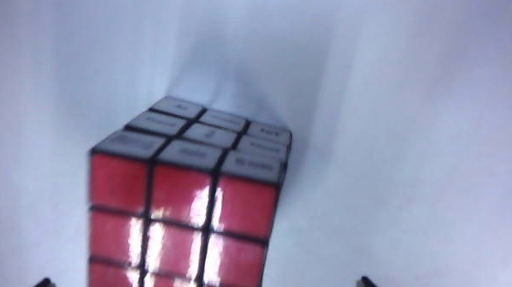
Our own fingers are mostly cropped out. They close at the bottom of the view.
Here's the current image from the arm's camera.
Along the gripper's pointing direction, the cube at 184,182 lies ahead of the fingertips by 1.1 in.
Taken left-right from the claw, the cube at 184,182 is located 0.3 in left.
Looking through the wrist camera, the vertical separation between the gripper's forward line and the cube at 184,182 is 0.3 in up.
